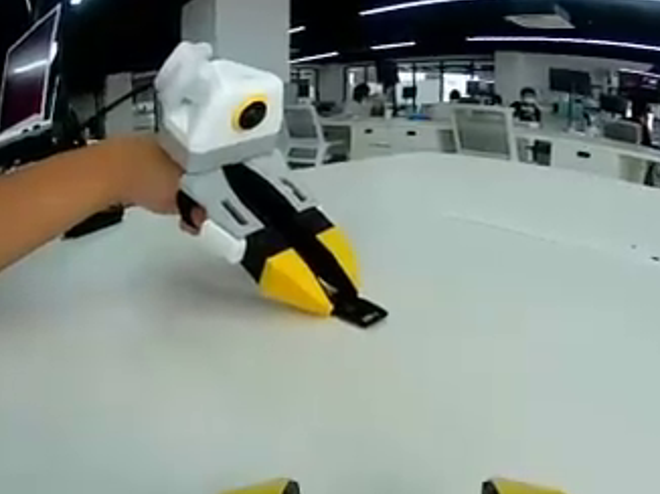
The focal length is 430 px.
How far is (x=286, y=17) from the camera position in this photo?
5.000 m

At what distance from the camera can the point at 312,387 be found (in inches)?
7.97

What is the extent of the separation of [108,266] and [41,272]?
112 millimetres

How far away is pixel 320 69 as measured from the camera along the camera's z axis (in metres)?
5.928

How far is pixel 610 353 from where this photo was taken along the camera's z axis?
7.92 inches

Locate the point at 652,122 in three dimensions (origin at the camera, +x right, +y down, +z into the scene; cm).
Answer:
(340.4, -151.6, 354.7)

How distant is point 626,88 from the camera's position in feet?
13.001

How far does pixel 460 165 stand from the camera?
871 mm

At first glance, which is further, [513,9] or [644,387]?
[513,9]

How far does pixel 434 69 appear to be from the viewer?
550.1 centimetres

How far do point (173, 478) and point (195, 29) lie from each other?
5748 millimetres

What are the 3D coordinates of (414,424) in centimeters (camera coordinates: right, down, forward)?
(3.5, 7.7, 17.1)

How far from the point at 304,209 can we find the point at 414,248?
12.7 centimetres

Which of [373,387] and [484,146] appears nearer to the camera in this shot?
[373,387]

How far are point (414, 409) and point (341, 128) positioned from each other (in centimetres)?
367.1

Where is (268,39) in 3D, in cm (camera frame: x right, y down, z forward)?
(-84.5, -261.8, 491.4)

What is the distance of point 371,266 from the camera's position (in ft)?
1.143

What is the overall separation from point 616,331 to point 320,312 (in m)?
0.191

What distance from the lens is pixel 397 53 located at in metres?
5.591

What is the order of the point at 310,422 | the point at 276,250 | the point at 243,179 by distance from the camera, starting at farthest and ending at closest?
the point at 243,179
the point at 276,250
the point at 310,422

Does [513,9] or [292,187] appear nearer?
[292,187]

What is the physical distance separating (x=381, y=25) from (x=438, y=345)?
6169 mm

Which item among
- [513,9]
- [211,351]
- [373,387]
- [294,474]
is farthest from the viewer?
[513,9]
